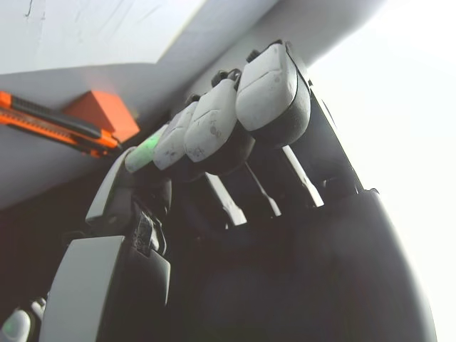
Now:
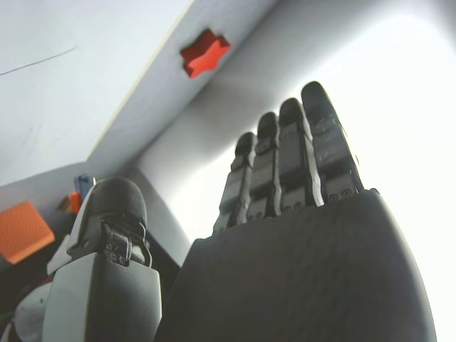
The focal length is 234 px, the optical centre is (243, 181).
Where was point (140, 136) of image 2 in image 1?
[205, 51]
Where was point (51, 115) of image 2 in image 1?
out of view
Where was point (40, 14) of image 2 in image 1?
out of view
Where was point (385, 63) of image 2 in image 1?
out of view
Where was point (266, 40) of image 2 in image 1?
out of view
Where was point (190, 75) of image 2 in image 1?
out of view
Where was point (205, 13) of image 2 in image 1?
out of view
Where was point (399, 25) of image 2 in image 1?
out of view
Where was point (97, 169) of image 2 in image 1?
[157, 83]
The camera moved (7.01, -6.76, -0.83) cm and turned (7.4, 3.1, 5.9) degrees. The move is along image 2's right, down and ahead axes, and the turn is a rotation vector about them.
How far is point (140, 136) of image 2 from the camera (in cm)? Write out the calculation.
In image 1: (205, 51)
Lens distortion: small
With the camera's turn undone = (205, 51) rotated by (-7.4, -3.1, -5.9) degrees = (183, 92)
Parallax in y = 92 - 136 = -44 px
Pixels from centre = 92 - 181 = -89 px
Depth = (focal length * move down - pixels from centre * move ahead) / parallax = (234 * (-6.76) - (-89) * (-0.83)) / (-44) = (-1581.84 - 73.87) / (-44) = -1655.71 / (-44) = 37.6 cm
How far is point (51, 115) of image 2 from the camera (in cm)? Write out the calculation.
In image 1: out of view, so can't triangulate
Estimated depth: about 18.7 cm
